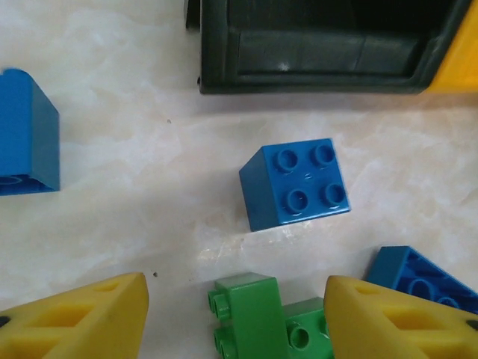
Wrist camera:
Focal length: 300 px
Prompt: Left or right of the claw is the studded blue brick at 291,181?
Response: right

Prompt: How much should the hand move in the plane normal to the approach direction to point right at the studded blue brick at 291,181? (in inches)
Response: 0.8 to the right; 0.9 up

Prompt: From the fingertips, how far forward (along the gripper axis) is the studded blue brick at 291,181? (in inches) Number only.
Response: 1.3

